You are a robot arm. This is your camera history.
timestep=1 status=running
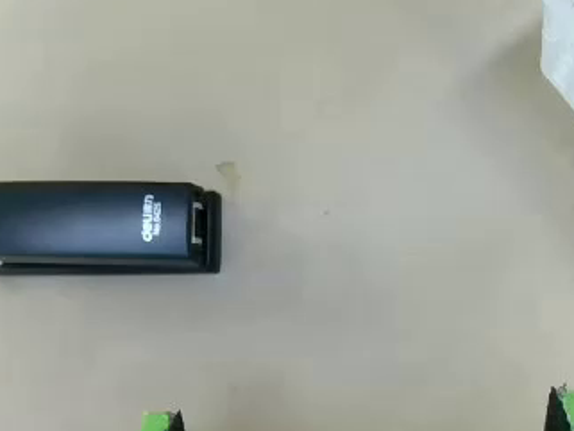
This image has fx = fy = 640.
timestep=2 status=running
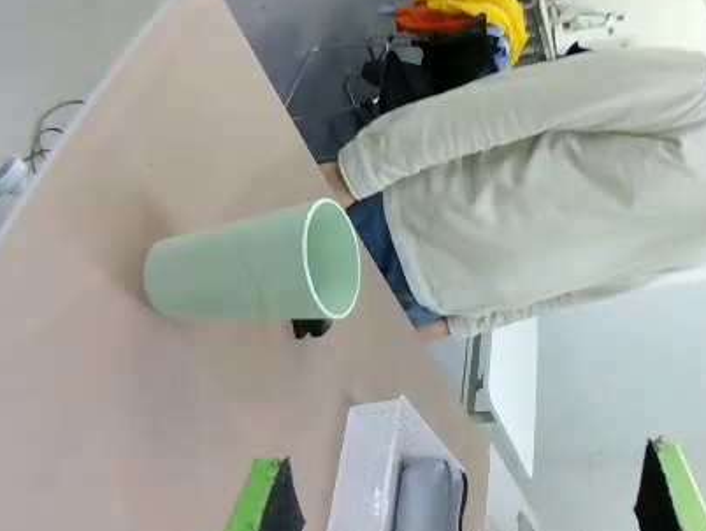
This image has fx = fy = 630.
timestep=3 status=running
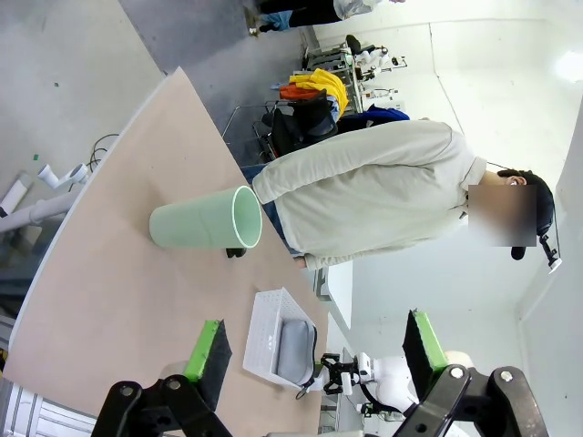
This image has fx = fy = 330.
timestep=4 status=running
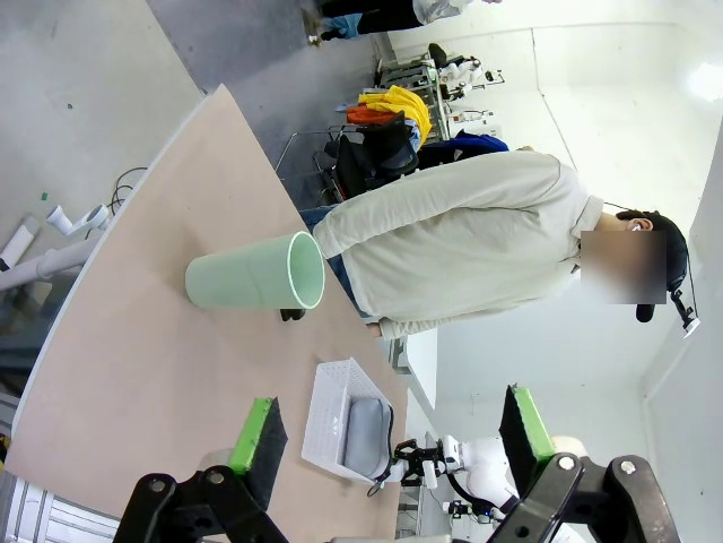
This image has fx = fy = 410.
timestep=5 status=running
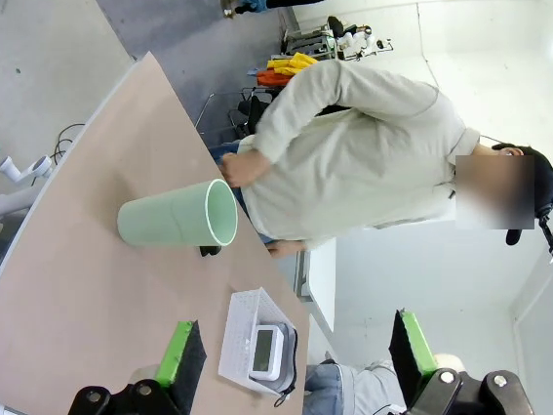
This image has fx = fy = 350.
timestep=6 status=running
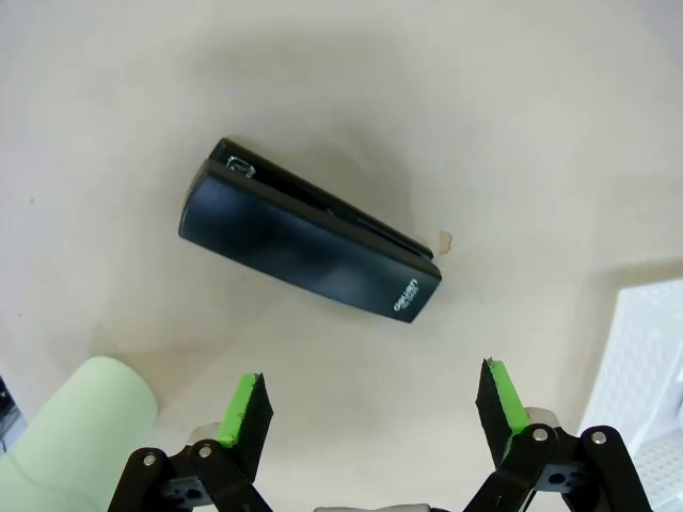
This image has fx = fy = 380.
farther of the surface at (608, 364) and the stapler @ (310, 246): The surface at (608, 364).
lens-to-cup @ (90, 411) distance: 0.179 m.
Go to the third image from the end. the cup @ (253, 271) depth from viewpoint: 0.431 m.
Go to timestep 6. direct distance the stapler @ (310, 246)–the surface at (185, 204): 0.048 m.
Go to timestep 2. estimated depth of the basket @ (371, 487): 0.720 m.
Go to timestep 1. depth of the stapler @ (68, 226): 0.221 m.
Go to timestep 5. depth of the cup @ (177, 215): 0.433 m.
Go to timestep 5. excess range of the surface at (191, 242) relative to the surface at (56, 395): 0.140 m.
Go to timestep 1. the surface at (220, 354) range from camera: 0.254 m.
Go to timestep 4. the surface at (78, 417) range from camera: 0.306 m.
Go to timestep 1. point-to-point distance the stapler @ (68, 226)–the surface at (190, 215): 0.044 m.
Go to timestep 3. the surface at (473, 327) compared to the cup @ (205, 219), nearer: The cup @ (205, 219).
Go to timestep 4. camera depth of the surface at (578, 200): 0.859 m.
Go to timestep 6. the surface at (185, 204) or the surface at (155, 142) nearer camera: The surface at (185, 204).
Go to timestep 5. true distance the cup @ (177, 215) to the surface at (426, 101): 0.693 m.
